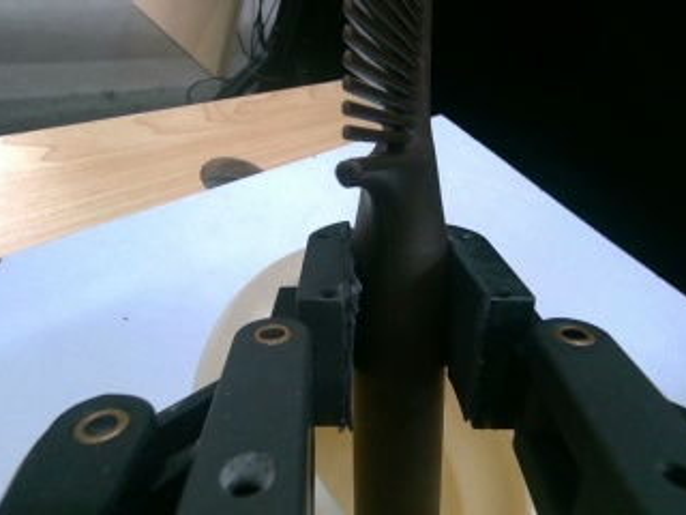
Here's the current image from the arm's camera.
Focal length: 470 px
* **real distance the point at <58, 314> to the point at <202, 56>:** 184.5 centimetres
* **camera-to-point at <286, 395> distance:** 6.1 centimetres
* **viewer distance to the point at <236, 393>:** 6.2 centimetres
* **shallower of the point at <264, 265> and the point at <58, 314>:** The point at <58, 314>
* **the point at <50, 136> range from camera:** 27.9 centimetres
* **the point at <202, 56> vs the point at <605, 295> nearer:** The point at <605, 295>
